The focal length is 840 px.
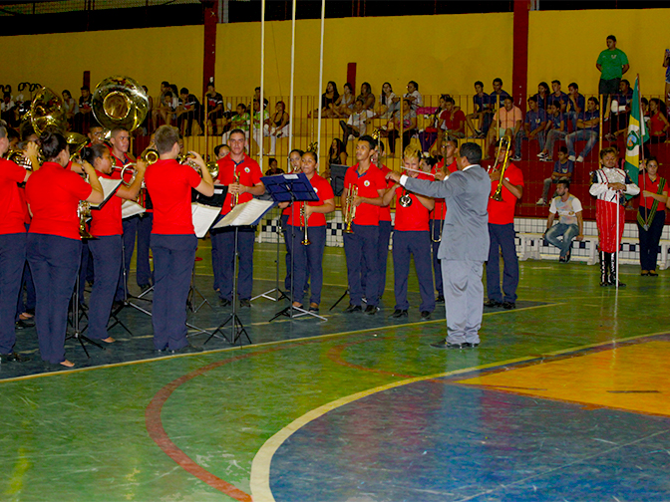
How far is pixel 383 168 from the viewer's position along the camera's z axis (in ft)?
34.6

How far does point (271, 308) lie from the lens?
10.7 metres

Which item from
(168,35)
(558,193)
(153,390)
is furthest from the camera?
(168,35)

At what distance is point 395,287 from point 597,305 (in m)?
3.16

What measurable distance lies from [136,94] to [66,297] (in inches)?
225

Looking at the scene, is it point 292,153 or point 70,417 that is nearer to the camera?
point 70,417

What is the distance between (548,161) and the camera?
63.8ft

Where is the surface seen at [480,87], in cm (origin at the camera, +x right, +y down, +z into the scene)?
(342, -387, 1995)

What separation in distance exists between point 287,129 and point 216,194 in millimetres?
13318

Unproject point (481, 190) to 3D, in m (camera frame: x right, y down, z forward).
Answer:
(1.43, -0.59, 8.26)

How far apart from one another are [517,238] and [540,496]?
14.7 metres

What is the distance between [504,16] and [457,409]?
17.4 m

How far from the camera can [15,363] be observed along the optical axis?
7318 mm

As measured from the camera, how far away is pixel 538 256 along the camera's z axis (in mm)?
18342

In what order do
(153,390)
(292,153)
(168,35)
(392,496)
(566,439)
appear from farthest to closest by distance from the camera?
(168,35) > (292,153) > (153,390) > (566,439) > (392,496)

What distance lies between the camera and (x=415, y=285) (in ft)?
43.6

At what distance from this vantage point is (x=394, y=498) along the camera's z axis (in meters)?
4.32

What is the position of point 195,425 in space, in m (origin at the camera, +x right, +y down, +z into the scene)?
(-0.92, 1.16, 5.56)

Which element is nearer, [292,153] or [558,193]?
[292,153]

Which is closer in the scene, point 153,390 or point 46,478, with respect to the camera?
point 46,478

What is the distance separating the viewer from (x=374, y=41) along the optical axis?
2285 centimetres

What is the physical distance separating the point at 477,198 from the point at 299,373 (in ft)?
8.27

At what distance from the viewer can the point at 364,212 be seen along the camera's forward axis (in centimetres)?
1034
